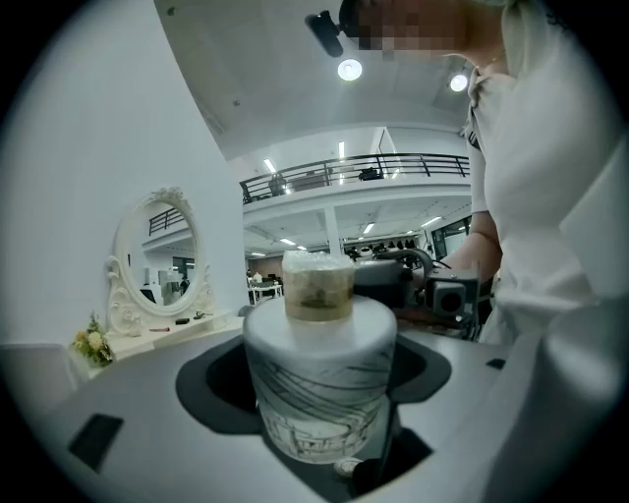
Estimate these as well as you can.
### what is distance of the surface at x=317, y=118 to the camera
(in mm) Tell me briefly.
The surface at x=317, y=118 has a depth from the camera of 3146 mm.

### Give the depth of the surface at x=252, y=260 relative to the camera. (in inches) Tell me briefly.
The distance from the camera to the surface at x=252, y=260 is 221.0 in.

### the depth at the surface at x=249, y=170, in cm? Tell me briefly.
The z-distance from the camera to the surface at x=249, y=170 is 467.8 cm.

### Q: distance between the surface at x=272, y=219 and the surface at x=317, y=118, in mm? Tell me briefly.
The estimated distance from the surface at x=317, y=118 to the surface at x=272, y=219 is 3027 mm.

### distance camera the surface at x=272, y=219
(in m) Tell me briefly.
The distance from the camera to the surface at x=272, y=219 is 3.509 m.

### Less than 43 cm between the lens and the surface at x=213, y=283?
no

